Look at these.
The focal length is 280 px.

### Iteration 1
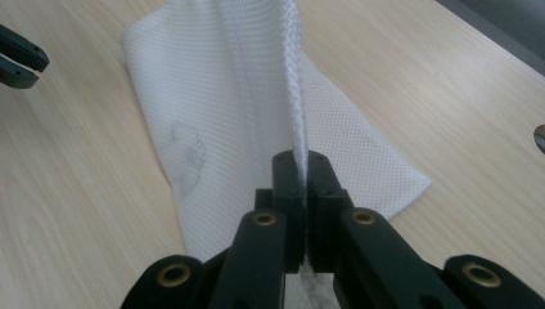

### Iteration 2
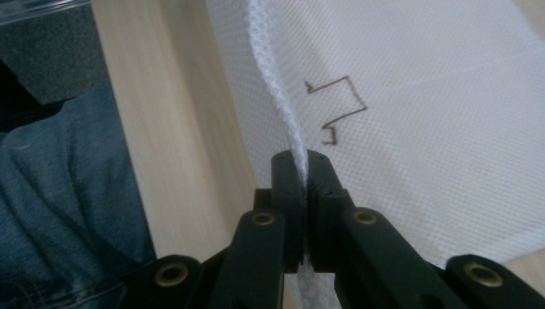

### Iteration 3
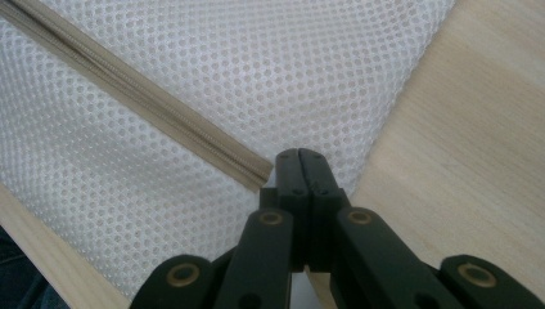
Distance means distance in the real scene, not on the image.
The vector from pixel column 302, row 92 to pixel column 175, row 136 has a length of 5 cm.
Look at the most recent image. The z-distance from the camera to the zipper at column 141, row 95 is 10 cm.
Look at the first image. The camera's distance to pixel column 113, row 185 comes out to 24 cm.
